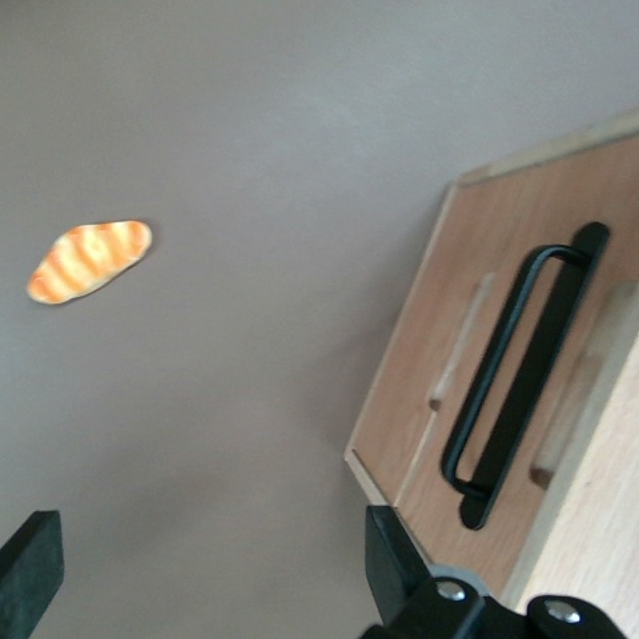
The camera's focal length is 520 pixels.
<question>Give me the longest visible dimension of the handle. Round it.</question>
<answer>Estimated 16 centimeters.</answer>
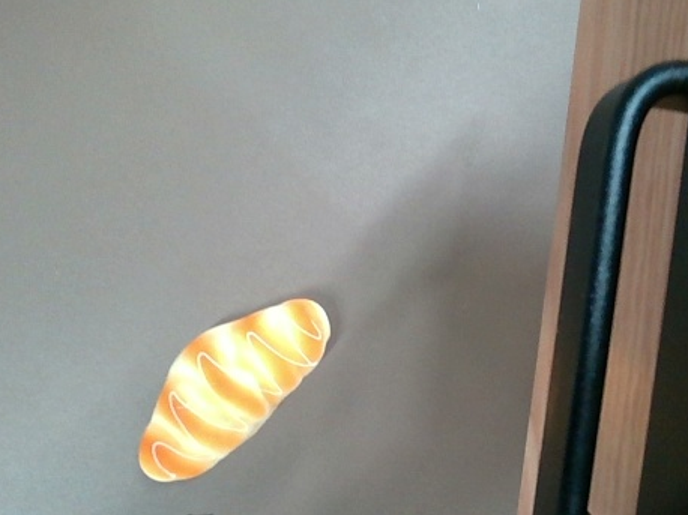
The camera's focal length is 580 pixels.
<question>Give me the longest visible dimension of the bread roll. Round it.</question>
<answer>Estimated 13 centimeters.</answer>
